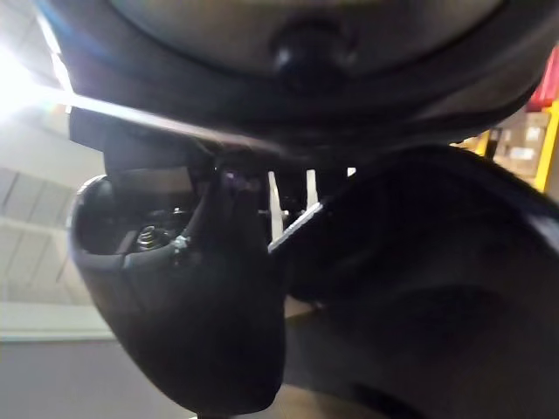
**Would point x=463, y=306 be more than 15 centimetres from the camera in this shot?**
No.

**Would point x=497, y=400 be more than 5 centimetres from the camera in this shot?**
Yes.

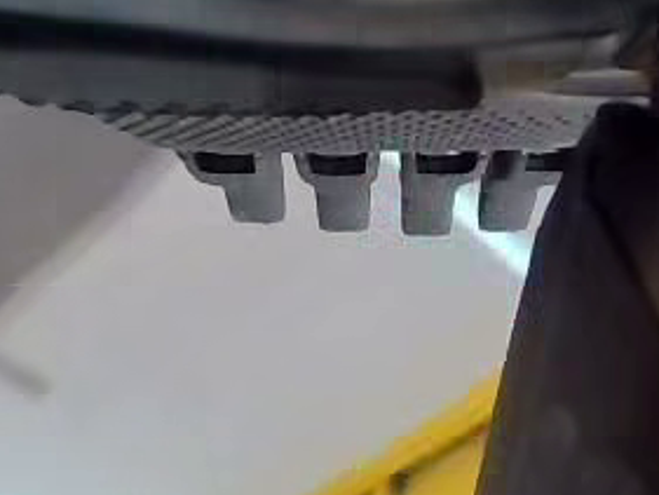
**Would point x=549, y=48 be more than 3 centimetres from the camera in this shot?**
Yes.

**Would point x=111, y=102 be more than 3 centimetres from the camera in this shot?**
Yes.

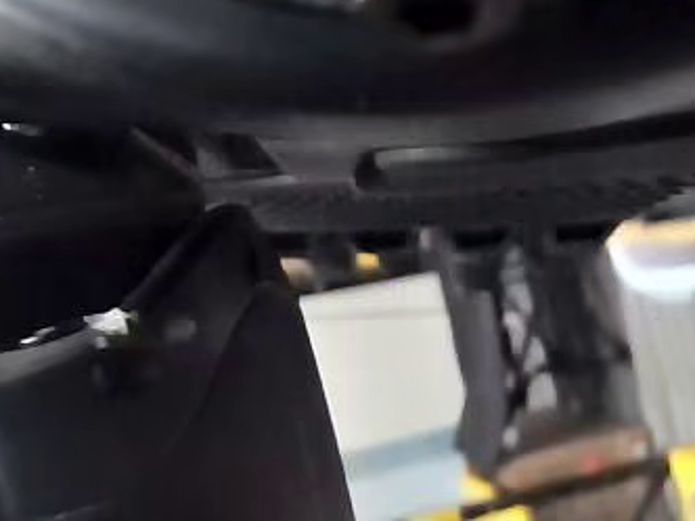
**Would point x=390, y=206 be more than 3.7 centimetres from the camera in this shot?**
Yes.

**Would point x=227, y=494 be more than 4 centimetres from the camera in this shot?**
Yes.

